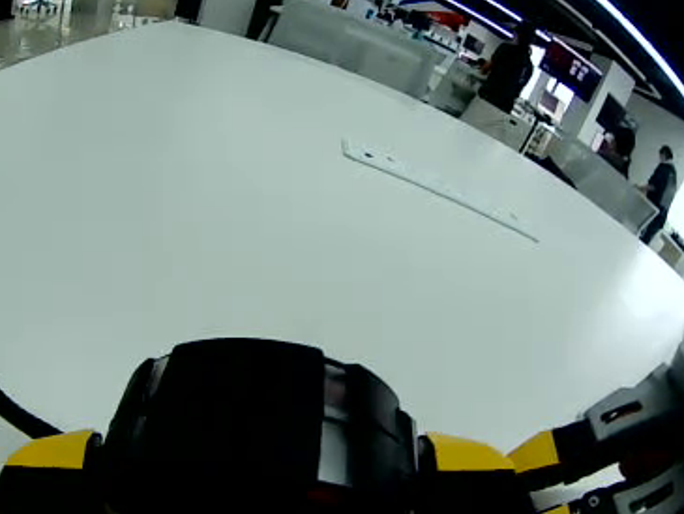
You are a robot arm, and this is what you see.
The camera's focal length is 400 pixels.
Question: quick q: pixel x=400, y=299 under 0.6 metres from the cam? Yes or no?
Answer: Yes.

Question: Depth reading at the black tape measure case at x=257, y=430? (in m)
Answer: 0.07 metres, roughly.

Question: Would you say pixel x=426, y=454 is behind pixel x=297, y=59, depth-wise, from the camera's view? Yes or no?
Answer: No.

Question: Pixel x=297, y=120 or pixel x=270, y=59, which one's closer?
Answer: pixel x=297, y=120

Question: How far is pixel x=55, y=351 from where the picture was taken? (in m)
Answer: 0.14 metres or so.

